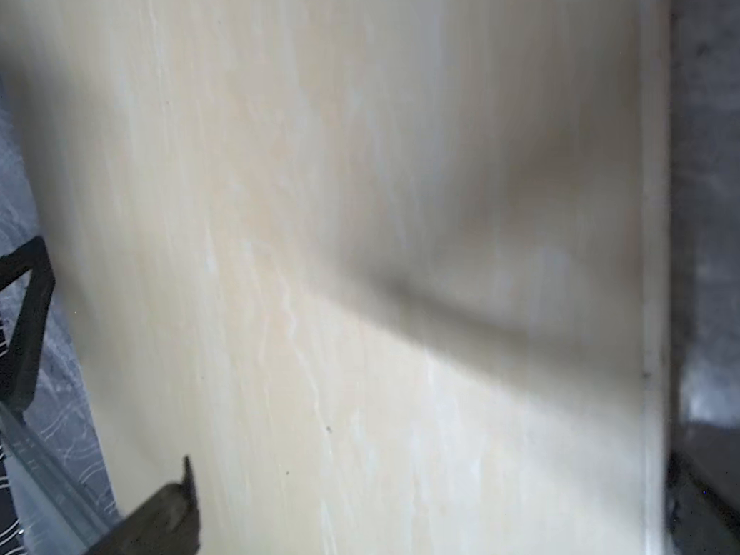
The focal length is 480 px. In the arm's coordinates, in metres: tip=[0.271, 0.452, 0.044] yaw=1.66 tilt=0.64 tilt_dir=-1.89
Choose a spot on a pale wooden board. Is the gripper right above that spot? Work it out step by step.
Pale wooden board: at (329, 31)
Spot straight below the gripper: (499, 441)
Offset right in the image: about -0.041 m
Offset up in the image: about 0.089 m
Image right, in the arm's axes = (cos(yaw), sin(yaw)) = (cos(1.66), sin(1.66)) = (-0.089, 0.996)
Image up, in the arm's axes = (-sin(yaw), cos(yaw)) = (-0.996, -0.089)
Move = offset right * image right + offset up * image up = -0.041 * (-0.089, 0.996) + 0.089 * (-0.996, -0.089) = (-0.085, -0.049) m
Target = tip + move = (0.271, 0.452) + (-0.085, -0.049) = (0.186, 0.403) m
Length of the move = sqrt((-0.085)^2 + (-0.049)^2) = 0.098 m
Lined up (within 0.02 m)? 0.098 >= 0.02, so no
